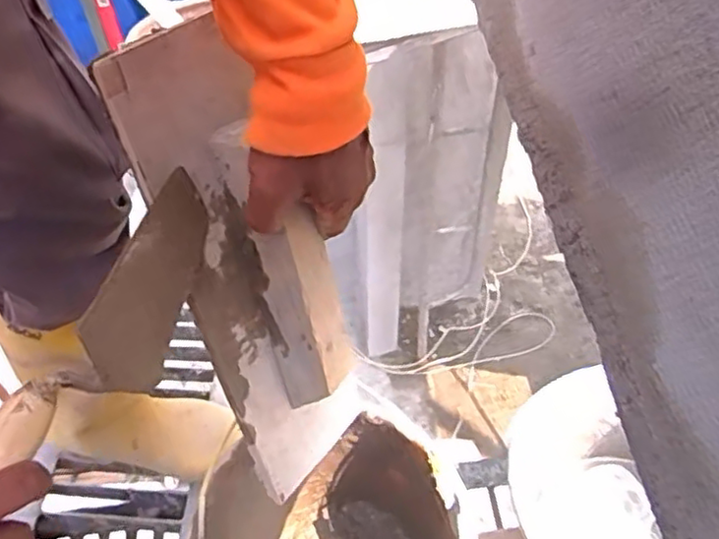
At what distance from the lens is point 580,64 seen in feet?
1.053

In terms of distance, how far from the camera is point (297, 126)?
1.214ft

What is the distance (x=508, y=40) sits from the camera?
0.444m

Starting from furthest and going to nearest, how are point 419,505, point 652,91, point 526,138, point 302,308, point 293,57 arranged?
1. point 419,505
2. point 302,308
3. point 526,138
4. point 293,57
5. point 652,91

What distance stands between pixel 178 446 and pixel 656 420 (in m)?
0.662

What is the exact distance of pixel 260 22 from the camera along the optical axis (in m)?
0.351

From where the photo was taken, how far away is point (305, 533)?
0.802 m

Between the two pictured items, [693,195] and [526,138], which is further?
[526,138]

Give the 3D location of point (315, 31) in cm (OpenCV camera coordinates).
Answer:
(-2.4, -12.6, 34.6)

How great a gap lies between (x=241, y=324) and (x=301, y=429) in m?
0.144

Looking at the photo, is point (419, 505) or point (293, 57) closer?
point (293, 57)

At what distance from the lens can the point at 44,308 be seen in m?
0.530

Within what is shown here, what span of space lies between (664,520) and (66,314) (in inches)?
18.39

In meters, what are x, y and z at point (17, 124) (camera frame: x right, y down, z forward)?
(-0.238, -0.101, 0.445)

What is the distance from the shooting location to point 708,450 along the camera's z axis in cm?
23.1

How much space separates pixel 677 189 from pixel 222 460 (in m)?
0.563

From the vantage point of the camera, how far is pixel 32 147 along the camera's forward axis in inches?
17.88

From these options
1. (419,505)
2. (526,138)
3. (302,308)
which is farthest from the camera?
(419,505)

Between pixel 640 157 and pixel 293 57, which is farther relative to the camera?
pixel 293 57

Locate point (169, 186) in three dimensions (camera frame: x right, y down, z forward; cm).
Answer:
(-12.0, -5.2, 40.8)

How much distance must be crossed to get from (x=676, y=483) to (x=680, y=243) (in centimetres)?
9.3

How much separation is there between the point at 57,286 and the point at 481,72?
212.5cm

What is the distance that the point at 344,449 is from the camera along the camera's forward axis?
75.1cm
